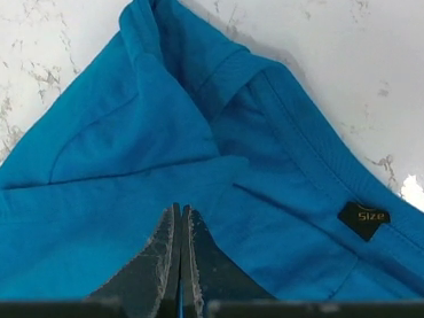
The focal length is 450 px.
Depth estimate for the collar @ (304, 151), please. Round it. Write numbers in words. twenty-one centimetres
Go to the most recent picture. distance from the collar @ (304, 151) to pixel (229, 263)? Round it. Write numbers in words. twelve centimetres
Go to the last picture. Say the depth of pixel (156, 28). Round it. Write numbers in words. twenty-one centimetres
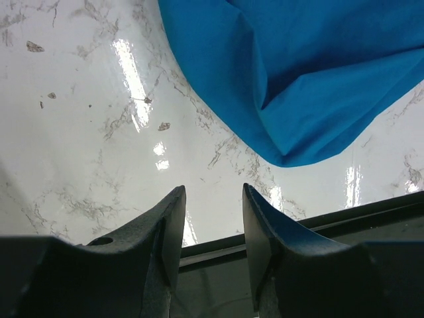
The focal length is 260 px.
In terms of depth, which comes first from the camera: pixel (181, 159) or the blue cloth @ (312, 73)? the blue cloth @ (312, 73)
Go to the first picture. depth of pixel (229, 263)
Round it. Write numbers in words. ten centimetres
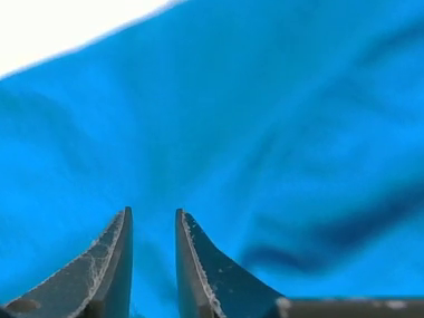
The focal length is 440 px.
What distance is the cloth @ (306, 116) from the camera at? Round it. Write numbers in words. nineteen centimetres
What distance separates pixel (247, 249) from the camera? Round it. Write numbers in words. twenty-one centimetres
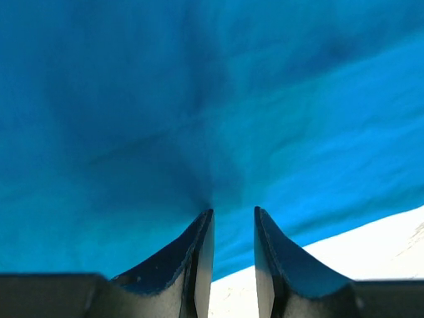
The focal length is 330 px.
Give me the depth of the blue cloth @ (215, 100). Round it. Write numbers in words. twelve centimetres
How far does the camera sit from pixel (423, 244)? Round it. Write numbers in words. twenty-six centimetres
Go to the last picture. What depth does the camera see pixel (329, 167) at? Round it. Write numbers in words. sixteen centimetres
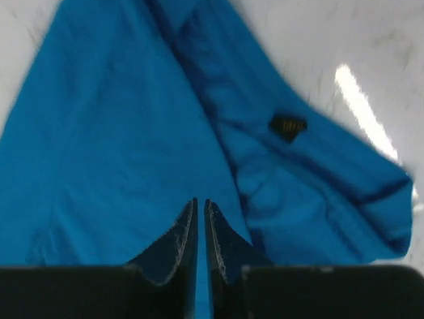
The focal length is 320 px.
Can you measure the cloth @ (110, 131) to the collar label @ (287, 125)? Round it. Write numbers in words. twelve centimetres
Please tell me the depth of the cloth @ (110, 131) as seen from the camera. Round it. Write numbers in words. twenty-one centimetres
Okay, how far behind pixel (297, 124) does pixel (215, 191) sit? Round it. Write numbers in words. three centimetres
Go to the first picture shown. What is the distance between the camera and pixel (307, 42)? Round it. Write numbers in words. twenty-one centimetres
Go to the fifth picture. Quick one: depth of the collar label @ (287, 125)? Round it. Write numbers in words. eighteen centimetres
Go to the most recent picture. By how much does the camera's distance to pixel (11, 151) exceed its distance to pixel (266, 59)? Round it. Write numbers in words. seven centimetres
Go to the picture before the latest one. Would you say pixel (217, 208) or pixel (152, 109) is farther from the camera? pixel (217, 208)
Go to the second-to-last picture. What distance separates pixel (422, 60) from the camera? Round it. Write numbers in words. thirteen centimetres
